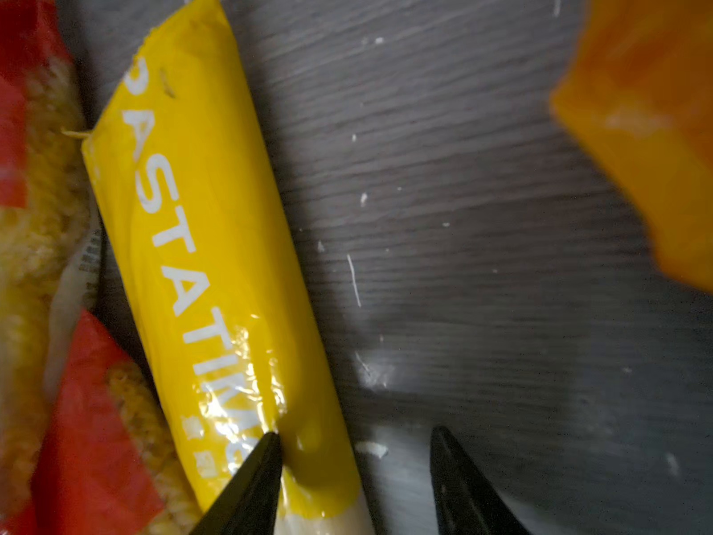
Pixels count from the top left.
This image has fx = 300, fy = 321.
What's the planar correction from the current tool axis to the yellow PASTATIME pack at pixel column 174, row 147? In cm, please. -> left 5.2 / up 7.9
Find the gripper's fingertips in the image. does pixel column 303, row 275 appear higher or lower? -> higher
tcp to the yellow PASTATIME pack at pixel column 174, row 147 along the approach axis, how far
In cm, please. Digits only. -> 2.4
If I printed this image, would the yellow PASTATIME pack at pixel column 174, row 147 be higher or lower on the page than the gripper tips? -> higher
